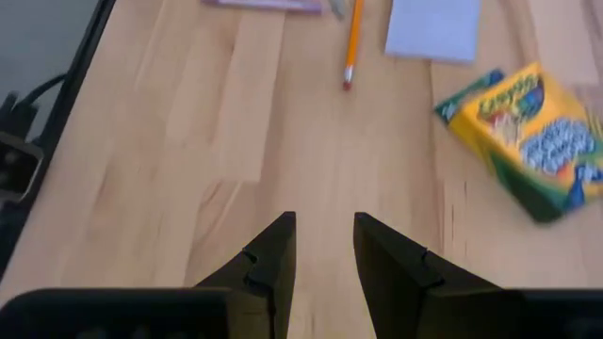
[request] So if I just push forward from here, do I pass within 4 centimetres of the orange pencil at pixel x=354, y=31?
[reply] Nope
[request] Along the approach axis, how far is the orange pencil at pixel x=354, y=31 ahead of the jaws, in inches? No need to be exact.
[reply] About 9 inches along the axis.
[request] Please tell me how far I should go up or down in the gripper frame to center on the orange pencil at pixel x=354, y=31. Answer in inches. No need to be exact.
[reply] You'd move 3 inches up.
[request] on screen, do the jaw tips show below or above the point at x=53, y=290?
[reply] The jaw tips appear above the point at x=53, y=290 in the picture.
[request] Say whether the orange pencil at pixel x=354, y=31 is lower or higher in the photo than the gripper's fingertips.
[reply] In the photo, the orange pencil at pixel x=354, y=31 appears higher than the gripper's fingertips.
